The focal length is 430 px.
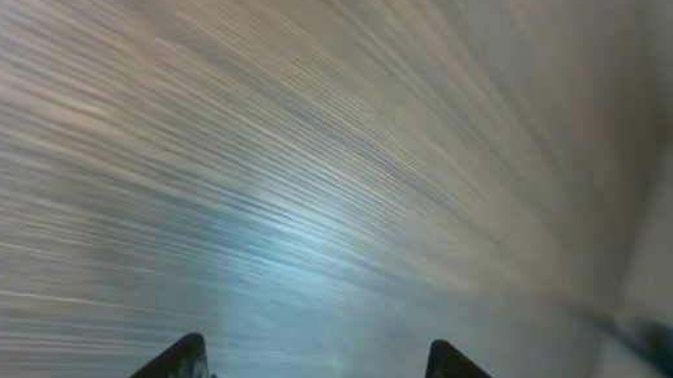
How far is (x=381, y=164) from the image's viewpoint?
24.5 centimetres

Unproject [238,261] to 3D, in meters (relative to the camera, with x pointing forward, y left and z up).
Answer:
(0.187, 0.044, -0.032)

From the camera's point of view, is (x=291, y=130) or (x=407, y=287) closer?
(x=291, y=130)

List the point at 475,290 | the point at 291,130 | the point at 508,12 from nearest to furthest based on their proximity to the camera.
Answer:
1. the point at 291,130
2. the point at 508,12
3. the point at 475,290

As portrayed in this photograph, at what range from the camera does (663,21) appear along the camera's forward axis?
0.542m

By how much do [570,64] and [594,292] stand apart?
0.390m

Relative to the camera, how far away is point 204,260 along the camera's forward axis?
0.575ft

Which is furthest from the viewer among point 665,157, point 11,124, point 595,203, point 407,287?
point 665,157

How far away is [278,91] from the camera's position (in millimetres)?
188

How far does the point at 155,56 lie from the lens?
5.87 inches

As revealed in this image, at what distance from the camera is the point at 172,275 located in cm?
16.6

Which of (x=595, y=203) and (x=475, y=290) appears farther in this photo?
(x=595, y=203)

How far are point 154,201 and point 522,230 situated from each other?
1.149ft

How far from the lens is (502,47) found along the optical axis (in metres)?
0.320

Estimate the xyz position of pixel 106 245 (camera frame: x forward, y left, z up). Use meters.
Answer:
(0.147, 0.082, -0.020)

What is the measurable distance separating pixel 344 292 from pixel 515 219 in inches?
8.70

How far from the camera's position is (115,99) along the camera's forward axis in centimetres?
14.2

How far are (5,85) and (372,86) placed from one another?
0.160 meters

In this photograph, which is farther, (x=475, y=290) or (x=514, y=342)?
(x=514, y=342)

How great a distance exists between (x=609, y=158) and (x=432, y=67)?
1.394 feet

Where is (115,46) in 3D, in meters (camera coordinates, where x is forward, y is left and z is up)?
(0.140, 0.074, 0.047)

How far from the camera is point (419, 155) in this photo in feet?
0.883

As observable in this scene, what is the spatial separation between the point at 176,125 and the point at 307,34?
0.245 ft
